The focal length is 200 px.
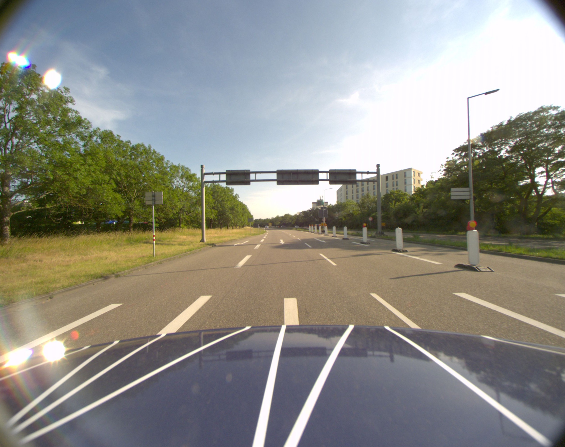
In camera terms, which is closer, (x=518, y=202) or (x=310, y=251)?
(x=310, y=251)

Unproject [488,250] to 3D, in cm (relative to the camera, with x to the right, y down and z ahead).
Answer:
(968, 126, 931)

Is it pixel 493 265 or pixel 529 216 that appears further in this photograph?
pixel 529 216

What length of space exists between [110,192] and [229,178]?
922 centimetres

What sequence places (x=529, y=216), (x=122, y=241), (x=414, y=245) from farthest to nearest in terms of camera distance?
(x=529, y=216) → (x=122, y=241) → (x=414, y=245)

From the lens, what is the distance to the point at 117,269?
7988 millimetres

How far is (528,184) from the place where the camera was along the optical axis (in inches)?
832

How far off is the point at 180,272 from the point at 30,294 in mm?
3521

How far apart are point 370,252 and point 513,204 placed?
23151mm

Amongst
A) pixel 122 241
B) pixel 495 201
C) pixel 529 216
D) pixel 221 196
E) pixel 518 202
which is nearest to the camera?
pixel 122 241

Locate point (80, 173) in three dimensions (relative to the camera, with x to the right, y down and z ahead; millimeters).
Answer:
(-11643, -2866, 11678)

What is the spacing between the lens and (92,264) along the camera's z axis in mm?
9319

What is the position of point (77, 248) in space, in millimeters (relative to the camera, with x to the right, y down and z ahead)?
(-11407, 1368, 11233)

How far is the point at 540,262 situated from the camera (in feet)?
22.4

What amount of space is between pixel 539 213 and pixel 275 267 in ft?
118

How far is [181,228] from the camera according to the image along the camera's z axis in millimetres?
31512

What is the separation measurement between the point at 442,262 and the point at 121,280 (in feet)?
38.7

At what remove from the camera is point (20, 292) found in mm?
5441

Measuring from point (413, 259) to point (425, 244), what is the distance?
573 cm

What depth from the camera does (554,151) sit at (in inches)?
741

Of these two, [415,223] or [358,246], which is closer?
[358,246]

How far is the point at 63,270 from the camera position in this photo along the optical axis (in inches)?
324

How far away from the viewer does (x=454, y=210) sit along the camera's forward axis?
29258 millimetres
